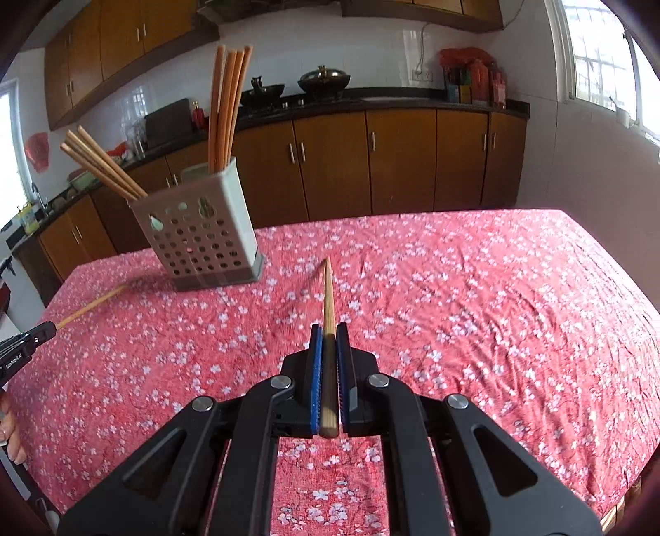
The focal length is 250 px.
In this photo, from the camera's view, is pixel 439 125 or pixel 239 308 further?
pixel 439 125

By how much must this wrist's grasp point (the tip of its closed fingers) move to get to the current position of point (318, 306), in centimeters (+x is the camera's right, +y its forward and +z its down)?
(-1.3, 13.6, 0.4)

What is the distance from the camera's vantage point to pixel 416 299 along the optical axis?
25.7 centimetres

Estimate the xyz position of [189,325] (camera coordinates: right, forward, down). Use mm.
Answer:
(-161, 257, 66)

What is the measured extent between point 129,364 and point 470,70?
2.083 meters

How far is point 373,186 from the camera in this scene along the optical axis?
55.37 inches

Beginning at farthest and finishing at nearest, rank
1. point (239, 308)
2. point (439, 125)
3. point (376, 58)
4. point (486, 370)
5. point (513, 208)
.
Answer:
point (513, 208) > point (376, 58) > point (439, 125) > point (239, 308) > point (486, 370)

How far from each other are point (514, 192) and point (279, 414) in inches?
79.97

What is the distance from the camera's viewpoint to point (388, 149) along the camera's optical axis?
126.6cm

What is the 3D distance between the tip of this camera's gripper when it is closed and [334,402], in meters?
0.052

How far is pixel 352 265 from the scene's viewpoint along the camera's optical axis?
1.023 ft

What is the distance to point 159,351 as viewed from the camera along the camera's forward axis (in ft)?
0.747

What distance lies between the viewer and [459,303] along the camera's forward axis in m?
0.243

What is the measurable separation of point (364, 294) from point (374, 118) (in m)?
1.215

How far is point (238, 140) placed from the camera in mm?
1160

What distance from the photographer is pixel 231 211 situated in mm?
245

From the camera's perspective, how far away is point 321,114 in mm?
1130

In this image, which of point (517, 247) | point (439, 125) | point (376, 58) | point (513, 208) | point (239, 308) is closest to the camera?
point (239, 308)

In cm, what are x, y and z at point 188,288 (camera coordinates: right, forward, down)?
(-19.0, 30.5, 2.8)

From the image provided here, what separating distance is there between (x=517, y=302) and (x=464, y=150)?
1.413m

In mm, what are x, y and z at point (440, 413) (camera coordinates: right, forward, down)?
(33, 61, 43)

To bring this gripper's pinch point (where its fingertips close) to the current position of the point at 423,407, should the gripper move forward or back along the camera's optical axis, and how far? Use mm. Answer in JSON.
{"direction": "back", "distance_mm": 65}

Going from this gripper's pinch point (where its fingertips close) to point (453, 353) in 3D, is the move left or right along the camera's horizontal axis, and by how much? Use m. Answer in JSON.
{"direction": "right", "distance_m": 0.108}

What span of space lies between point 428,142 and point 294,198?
841mm

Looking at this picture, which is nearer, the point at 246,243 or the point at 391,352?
the point at 391,352

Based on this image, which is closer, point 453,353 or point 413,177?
point 453,353

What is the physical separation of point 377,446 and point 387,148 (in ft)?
4.569
